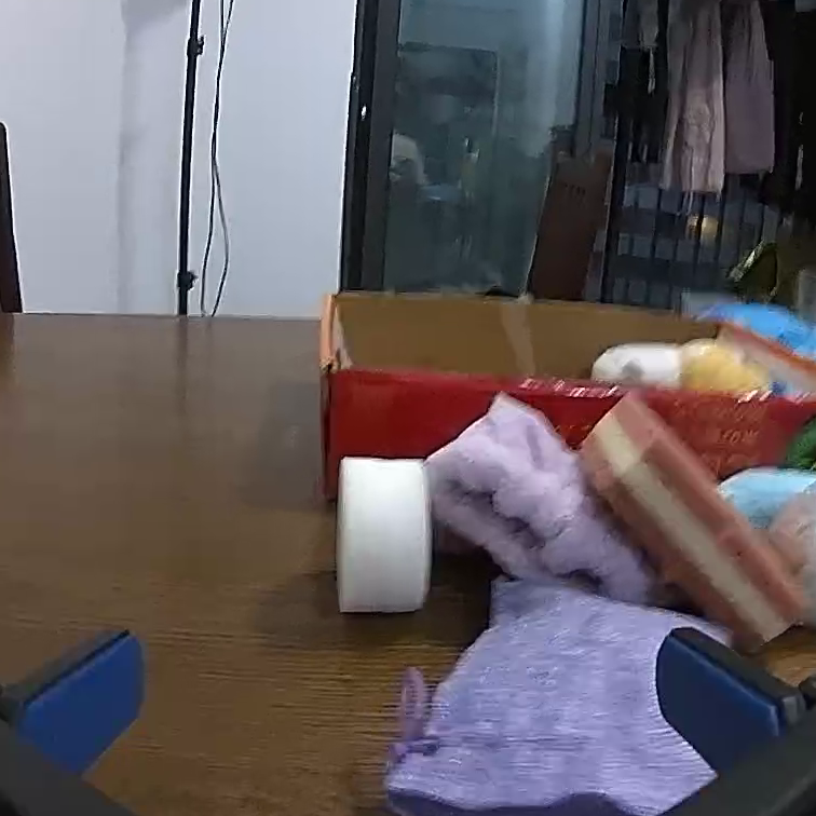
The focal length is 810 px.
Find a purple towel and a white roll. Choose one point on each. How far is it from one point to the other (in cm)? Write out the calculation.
Purple towel: at (526, 512), depth ≈ 28.8 cm
White roll: at (385, 535), depth ≈ 28.2 cm
Difference in the image plane ≈ 5.1 cm
Depth difference = 28.8 − 28.2 = 0.6 cm
Distance = √(difference in the image plane² + depth difference²) = √(5.1² + 0.6²) = 5.1 cm
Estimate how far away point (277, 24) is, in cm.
178.9
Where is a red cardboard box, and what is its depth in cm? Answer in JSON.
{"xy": [407, 420], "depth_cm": 39.5}
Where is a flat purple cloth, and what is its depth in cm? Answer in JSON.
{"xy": [547, 733], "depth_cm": 20.3}
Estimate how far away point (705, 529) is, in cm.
27.2
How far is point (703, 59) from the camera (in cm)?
286.3
